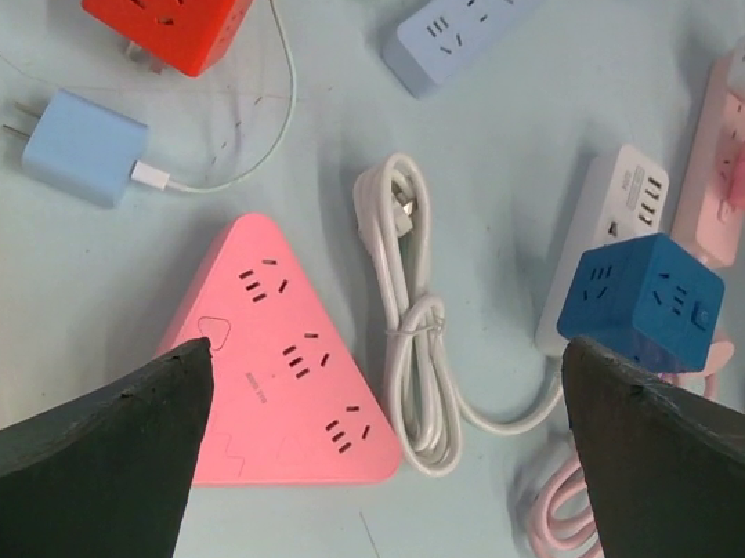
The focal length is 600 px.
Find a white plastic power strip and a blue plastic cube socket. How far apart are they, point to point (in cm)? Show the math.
White plastic power strip: at (463, 21), depth ≈ 37.9 cm
Blue plastic cube socket: at (643, 304), depth ≈ 30.9 cm
Offset in the image plane ≈ 19.7 cm
Depth offset = 37.9 - 30.9 = 7.0 cm
Distance = √(offset in the image plane² + depth offset²) = √(19.7² + 7.0²) = 20.9 cm
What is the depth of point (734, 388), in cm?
45.9
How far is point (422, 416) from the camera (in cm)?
32.7
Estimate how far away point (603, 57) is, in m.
0.467
